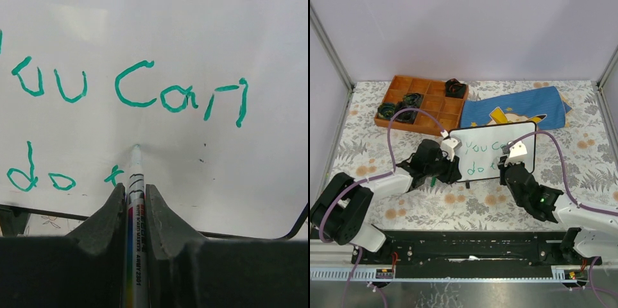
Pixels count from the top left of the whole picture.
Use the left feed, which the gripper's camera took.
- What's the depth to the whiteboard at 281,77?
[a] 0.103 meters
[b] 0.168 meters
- b
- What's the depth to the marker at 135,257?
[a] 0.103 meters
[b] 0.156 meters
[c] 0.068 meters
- a
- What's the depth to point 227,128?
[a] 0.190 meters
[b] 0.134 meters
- a
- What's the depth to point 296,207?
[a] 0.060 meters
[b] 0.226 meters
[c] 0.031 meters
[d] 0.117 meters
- b
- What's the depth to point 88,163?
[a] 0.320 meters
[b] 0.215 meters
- b
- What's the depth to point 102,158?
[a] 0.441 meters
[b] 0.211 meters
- b
